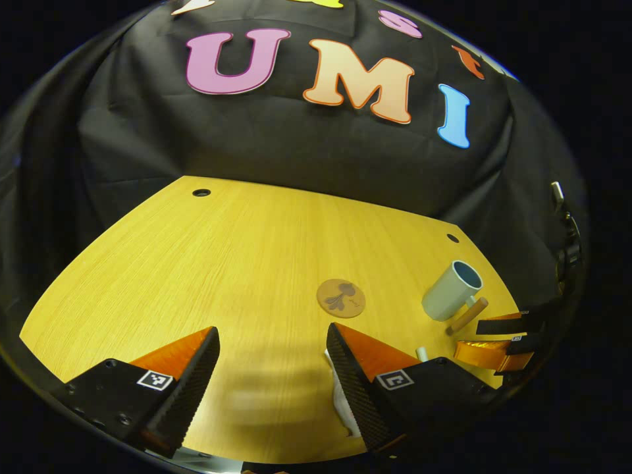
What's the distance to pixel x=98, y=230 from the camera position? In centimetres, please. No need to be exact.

about 48 centimetres

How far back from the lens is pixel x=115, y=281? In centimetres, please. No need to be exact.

about 22 centimetres

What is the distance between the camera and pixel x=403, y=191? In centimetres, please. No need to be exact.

about 69 centimetres

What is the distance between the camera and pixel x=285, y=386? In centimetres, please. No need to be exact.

about 19 centimetres

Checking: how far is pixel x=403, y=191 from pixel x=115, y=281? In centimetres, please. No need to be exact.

about 84 centimetres

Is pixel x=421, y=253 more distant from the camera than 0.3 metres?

yes

